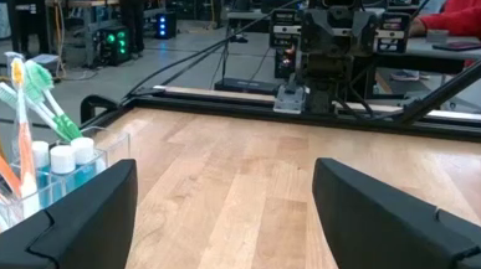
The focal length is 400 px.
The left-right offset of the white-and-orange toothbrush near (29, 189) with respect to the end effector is 15.2 cm left.
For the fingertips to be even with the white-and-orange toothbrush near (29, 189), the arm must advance 21.5 cm.
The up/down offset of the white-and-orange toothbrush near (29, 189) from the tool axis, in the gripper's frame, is 14.1 cm down.
